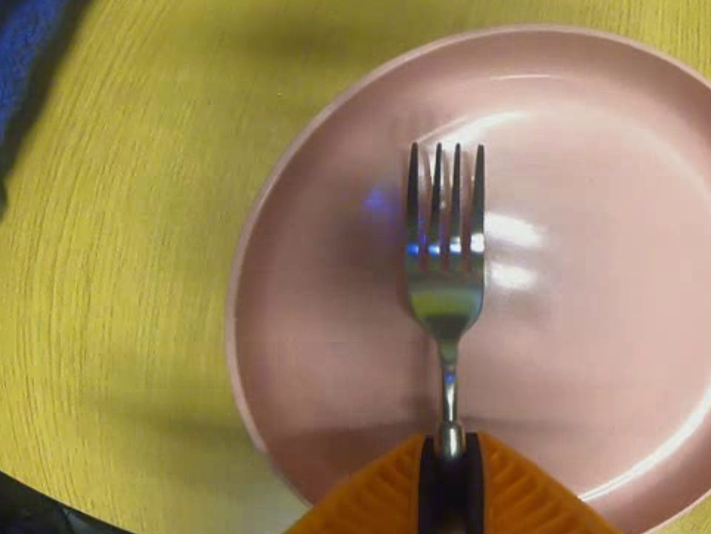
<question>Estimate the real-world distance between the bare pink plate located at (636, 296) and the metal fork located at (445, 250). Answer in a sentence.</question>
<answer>Taking depth into account, the bare pink plate located at (636, 296) and the metal fork located at (445, 250) are 77 millimetres apart.</answer>
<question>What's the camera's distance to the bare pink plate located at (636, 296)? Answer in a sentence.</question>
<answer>Looking through the camera, the bare pink plate located at (636, 296) is about 154 millimetres away.</answer>
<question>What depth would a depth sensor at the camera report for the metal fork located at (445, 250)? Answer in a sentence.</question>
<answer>By my estimate, the metal fork located at (445, 250) is 143 millimetres from the camera.</answer>
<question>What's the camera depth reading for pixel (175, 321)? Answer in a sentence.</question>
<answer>The scene depth at pixel (175, 321) is 169 millimetres.</answer>
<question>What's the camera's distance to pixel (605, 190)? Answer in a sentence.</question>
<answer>By my estimate, pixel (605, 190) is 150 millimetres from the camera.</answer>
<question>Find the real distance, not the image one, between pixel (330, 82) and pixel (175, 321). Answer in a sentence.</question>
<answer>Measured point to point, pixel (330, 82) and pixel (175, 321) are 112 millimetres apart.</answer>
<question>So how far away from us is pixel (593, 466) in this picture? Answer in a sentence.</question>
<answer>Pixel (593, 466) appears at a camera distance of 157 millimetres.</answer>
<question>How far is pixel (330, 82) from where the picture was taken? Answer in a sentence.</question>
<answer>Pixel (330, 82) has a depth from the camera of 161 millimetres.</answer>
